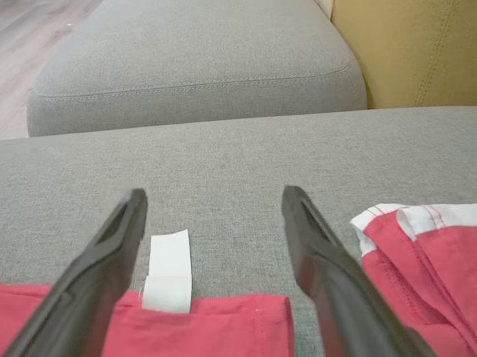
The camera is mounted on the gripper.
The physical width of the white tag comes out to 2.6 centimetres.
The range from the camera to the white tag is 20.2 centimetres.
